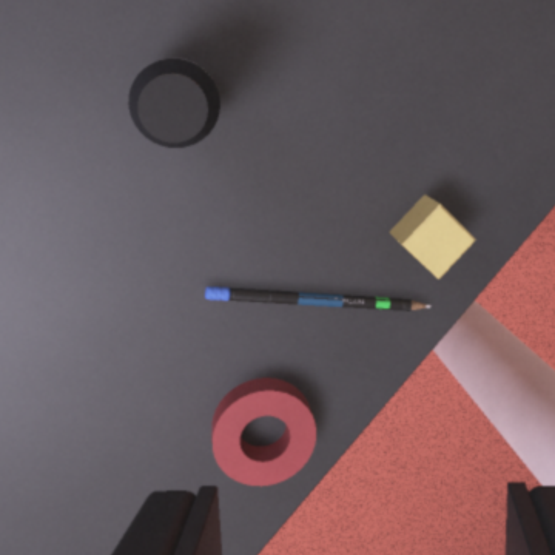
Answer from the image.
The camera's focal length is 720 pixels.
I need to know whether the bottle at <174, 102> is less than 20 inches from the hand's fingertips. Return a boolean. True
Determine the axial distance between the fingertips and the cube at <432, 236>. I'd say 13.2 inches.
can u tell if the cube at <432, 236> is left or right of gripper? Confirmed: right.
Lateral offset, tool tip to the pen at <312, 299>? Estimate: 1.3 inches to the left.
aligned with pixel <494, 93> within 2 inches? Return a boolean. False
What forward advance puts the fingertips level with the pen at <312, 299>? Approx. 13.6 inches.
